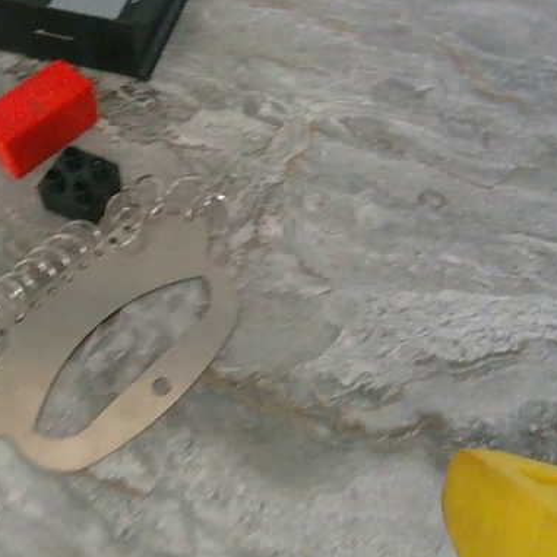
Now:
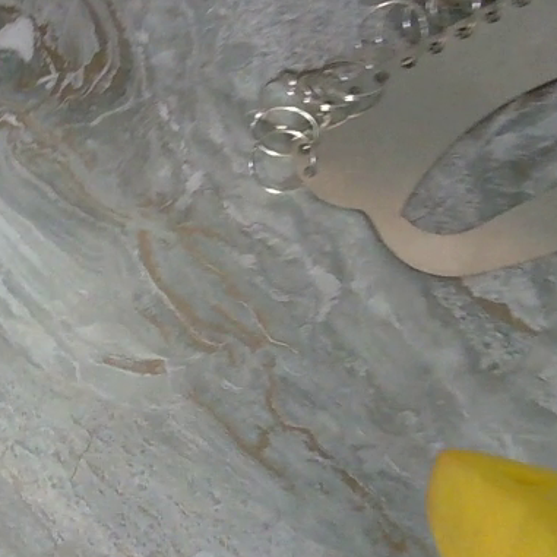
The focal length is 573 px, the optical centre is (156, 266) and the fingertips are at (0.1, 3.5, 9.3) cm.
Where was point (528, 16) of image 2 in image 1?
[89, 274]
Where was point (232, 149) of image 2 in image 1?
out of view
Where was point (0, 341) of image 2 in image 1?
out of view
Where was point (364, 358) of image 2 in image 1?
out of view
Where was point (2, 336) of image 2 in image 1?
out of view
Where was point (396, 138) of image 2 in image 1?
[21, 374]
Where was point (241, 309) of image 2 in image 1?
out of view
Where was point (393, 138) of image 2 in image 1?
[18, 374]
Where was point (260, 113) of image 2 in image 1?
out of view
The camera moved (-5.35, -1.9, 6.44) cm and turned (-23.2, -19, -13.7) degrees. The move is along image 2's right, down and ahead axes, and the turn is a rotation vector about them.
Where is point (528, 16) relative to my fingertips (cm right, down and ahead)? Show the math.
Same point in image 1: (89, 274)
Lens distortion: small
Without the rotation = (89, 274) rotated by (23.2, 19, 13.7) degrees = (315, 34)
Disparity in x = 315 - 528 = -213 px
Pixels from centre = 315 - 156 = 159 px
Depth = (focal length * move right - pixels from centre * move ahead) / disparity = (573 * (-5.35) - 159 * 6.44) / (-213) = (-3065.55 - 1023.96) / (-213) = -4089.51 / (-213) = 19.2 cm
Right of the camera ~ 12.6 cm
Down from the camera ~ -8.5 cm
Offset = (right, down, depth) - fingertips = (12.6, -8.5, 19.2) - (0.1, 3.5, 9.3) = (12.5, -12.0, 9.9) cm
Between the fingers? no
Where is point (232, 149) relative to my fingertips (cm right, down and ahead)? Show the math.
Same point in image 1: out of view, so can't triangulate
Depth by eye ~ 21.2 cm
Right of the camera = (x - centre x) * depth / focal length = (232 - 156) * 21.2 / 573 = 2.8 cm
Down from the camera = (y - centre y) * depth / focal length = (149 - 266) * 21.2 / 573 = -4.3 cm
Offset = (right, down, depth) - fingertips = (2.8, -4.3, 21.2) - (0.1, 3.5, 9.3) = (2.7, -7.8, 11.9) cm
Between the fingers? no
